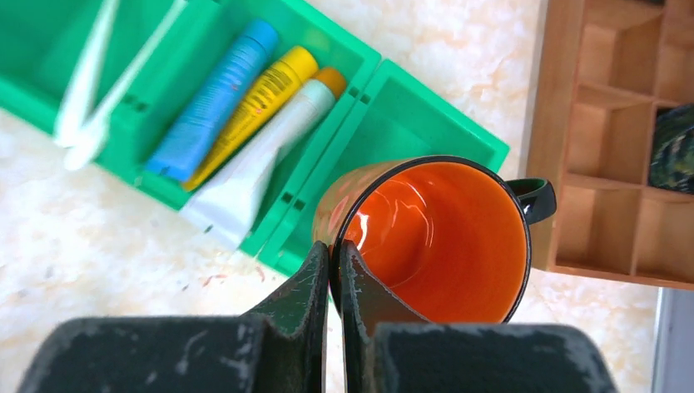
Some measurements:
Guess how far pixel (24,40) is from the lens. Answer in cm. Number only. 28.0
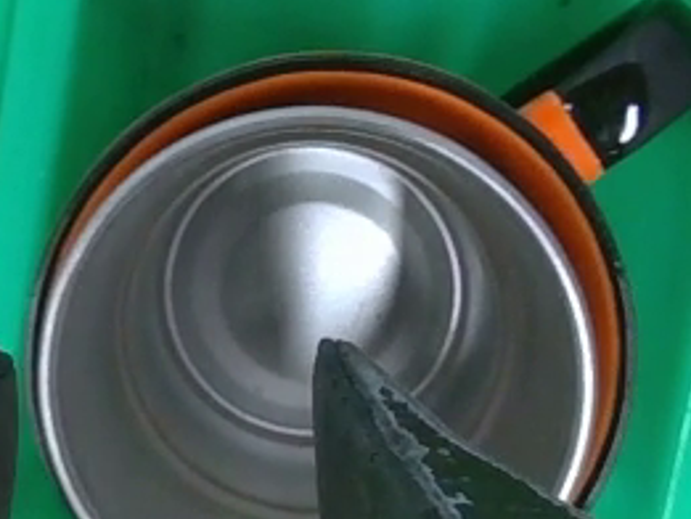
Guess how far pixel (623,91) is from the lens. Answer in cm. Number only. 17.8
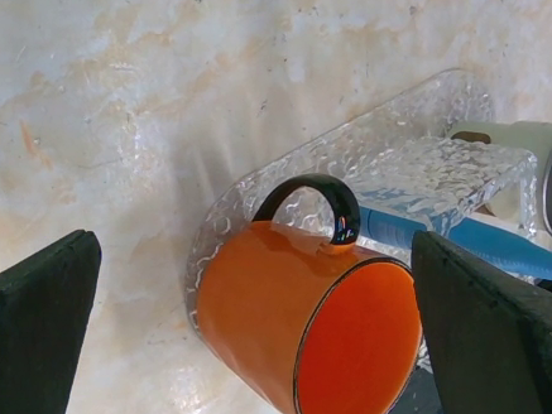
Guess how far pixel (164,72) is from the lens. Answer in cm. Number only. 25.8
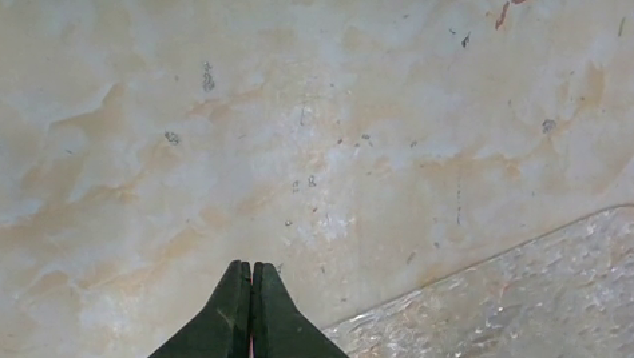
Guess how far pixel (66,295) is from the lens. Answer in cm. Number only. 20.2
